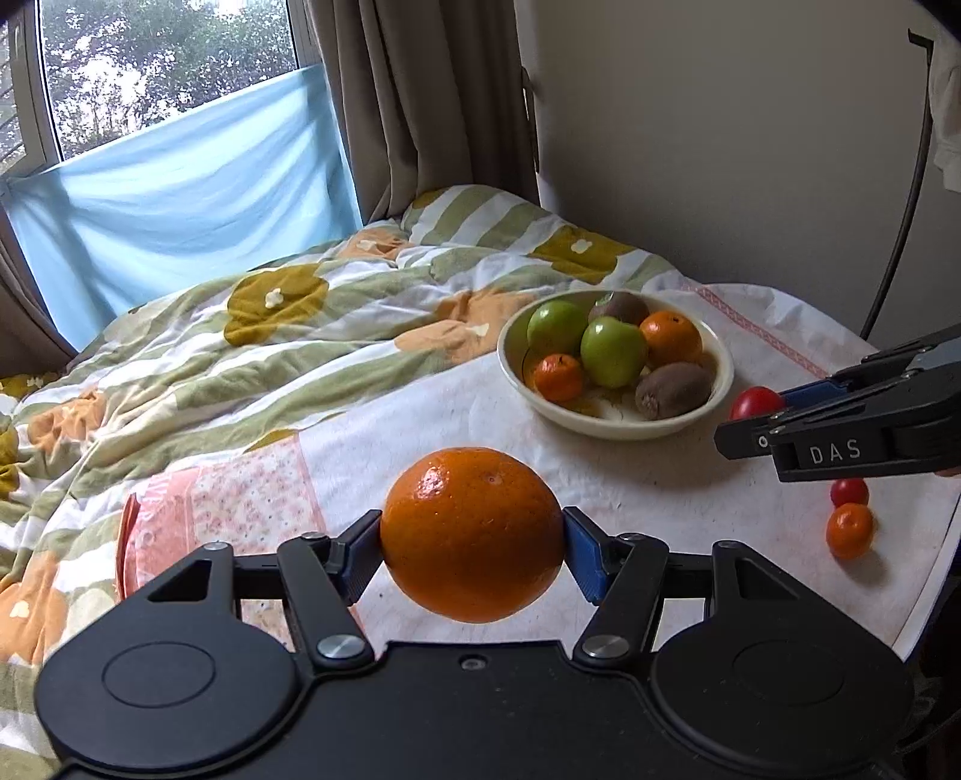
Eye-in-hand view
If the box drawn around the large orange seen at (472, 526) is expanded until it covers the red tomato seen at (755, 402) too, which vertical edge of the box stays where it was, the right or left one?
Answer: left
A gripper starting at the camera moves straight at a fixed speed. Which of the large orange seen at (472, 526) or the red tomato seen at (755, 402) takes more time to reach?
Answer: the red tomato
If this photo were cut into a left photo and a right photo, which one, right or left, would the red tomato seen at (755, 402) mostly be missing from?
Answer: left
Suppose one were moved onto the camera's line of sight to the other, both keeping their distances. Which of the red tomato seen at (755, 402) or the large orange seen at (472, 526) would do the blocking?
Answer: the large orange
